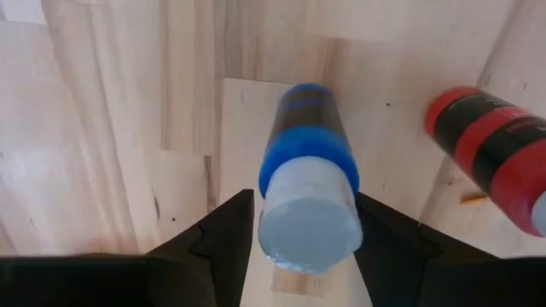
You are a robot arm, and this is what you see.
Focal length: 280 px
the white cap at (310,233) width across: 2.4 centimeters.
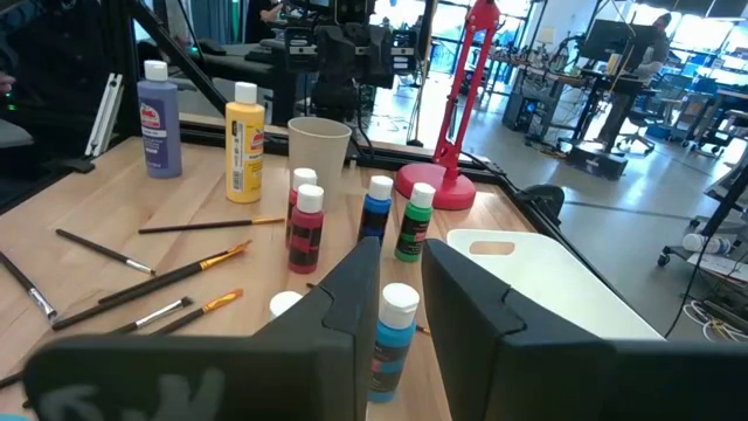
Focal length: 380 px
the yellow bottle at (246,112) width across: 4.5 centimeters.
